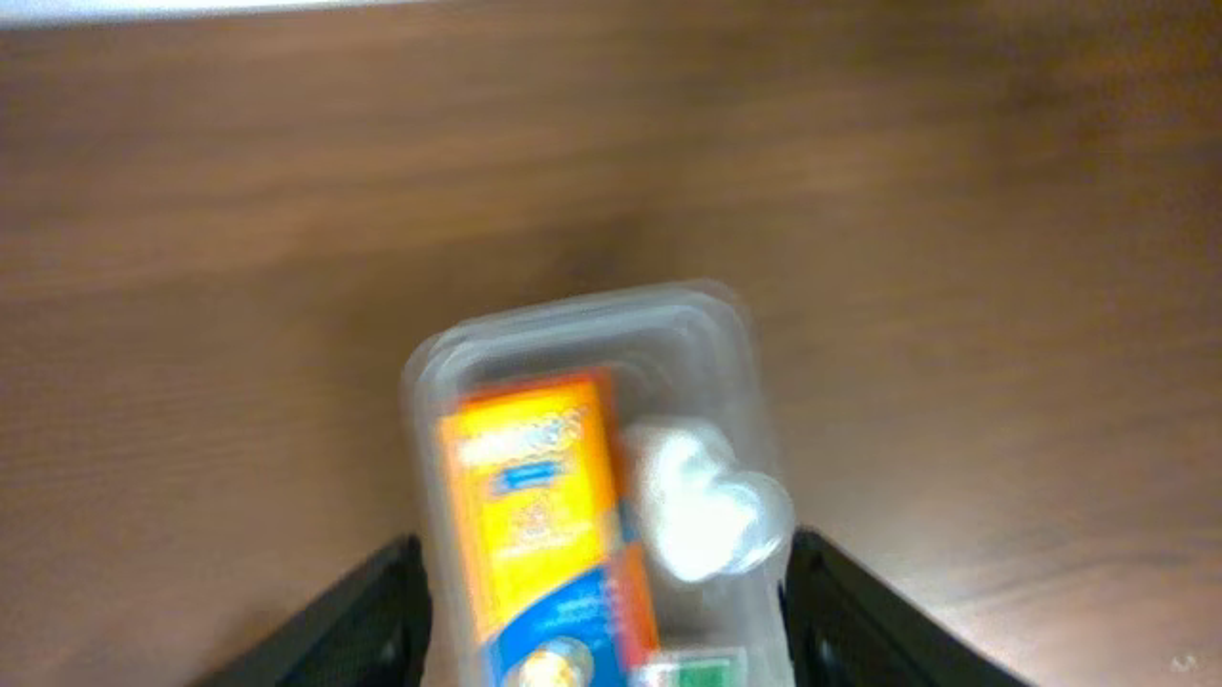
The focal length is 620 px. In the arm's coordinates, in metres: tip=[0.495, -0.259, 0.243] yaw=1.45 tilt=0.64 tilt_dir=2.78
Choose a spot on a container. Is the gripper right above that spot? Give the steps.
Container: at (680, 344)
Where the gripper would land: (540, 490)
Offset right in the image ≈ 0.084 m
Offset up in the image ≈ 0.078 m
Image right, in the arm's axes = (cos(yaw), sin(yaw)) = (cos(1.45), sin(1.45)) = (0.121, 0.993)
Image up, in the arm's axes = (-sin(yaw), cos(yaw)) = (-0.993, 0.121)
Move = offset right × image right + offset up × image up = 0.084 × (0.121, 0.993) + 0.078 × (-0.993, 0.121) = (-0.067, 0.093) m
New position = tip + move = (0.495, -0.259) + (-0.067, 0.093) = (0.428, -0.166) m
Length of the move = √((-0.067)² + 0.093²) = 0.115 m
Lined up (within 0.02 m)? 0.115 ≥ 0.02, so no
